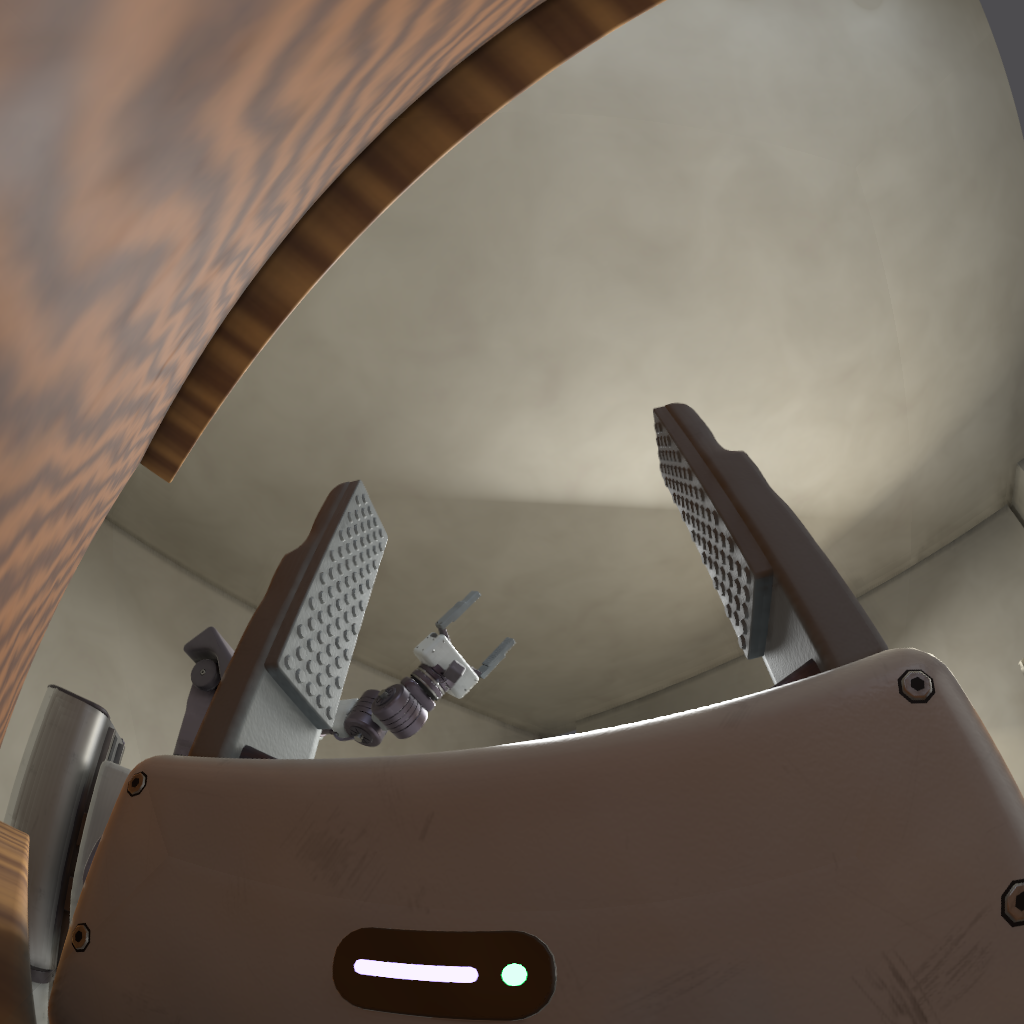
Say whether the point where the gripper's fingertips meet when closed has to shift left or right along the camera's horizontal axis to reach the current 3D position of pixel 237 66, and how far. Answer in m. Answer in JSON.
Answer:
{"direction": "left", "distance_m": 0.043}

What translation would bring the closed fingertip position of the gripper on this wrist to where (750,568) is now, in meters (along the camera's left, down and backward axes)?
(-0.038, 0.021, 0.071)

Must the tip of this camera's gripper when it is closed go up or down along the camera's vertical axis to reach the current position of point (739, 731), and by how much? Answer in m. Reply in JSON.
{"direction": "down", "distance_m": 0.032}

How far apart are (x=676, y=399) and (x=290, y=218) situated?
175.7 cm

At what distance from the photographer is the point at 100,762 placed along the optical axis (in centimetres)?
41.3

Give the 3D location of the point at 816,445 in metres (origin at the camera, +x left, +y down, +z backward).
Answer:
(-1.358, -0.296, -1.977)

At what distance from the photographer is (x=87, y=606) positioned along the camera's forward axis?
185.3cm

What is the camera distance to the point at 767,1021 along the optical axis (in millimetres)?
19

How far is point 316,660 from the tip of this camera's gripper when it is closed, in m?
0.076

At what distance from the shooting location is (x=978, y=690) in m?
2.001

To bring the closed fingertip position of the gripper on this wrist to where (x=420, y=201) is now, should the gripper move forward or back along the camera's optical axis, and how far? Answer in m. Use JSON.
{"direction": "forward", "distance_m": 1.133}

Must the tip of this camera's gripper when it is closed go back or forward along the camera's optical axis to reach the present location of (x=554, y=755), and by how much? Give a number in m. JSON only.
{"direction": "back", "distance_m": 0.101}

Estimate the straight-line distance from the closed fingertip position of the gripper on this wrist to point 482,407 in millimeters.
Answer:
1716

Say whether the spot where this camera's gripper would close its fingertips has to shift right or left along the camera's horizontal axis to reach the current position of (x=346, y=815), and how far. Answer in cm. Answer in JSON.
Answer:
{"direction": "left", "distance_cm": 1.6}

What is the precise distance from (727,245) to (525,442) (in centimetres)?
103.5

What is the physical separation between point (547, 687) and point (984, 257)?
11.880ft

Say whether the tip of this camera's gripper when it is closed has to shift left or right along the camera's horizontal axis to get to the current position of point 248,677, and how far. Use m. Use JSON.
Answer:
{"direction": "left", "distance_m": 0.048}

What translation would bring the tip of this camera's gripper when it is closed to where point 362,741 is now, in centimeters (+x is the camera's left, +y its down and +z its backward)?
(25.6, 40.6, -64.1)

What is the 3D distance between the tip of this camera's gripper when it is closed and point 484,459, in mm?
1860

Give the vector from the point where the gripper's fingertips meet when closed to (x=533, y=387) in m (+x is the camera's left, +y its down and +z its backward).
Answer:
(-0.076, -0.429, -1.619)
